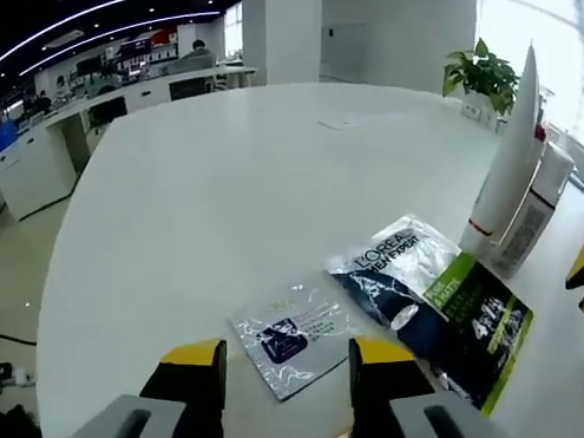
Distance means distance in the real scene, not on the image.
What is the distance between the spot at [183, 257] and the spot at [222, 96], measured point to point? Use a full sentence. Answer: The spot at [222, 96] lies at a distance from the spot at [183, 257] of about 69.7 cm.
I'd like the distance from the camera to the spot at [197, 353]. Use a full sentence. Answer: Along the camera's viewing axis, the spot at [197, 353] is 8.6 cm out.
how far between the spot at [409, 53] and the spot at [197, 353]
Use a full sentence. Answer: The distance from the spot at [409, 53] to the spot at [197, 353] is 285.0 cm.
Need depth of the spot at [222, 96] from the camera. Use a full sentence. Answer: Along the camera's viewing axis, the spot at [222, 96] is 71.0 cm out.
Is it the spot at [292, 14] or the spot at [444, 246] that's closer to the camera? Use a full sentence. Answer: Looking at the spot at [292, 14] and the spot at [444, 246], what sits nearer the lens is the spot at [444, 246].
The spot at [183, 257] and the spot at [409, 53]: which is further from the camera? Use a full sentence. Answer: Out of the spot at [183, 257] and the spot at [409, 53], the one further from the camera is the spot at [409, 53].
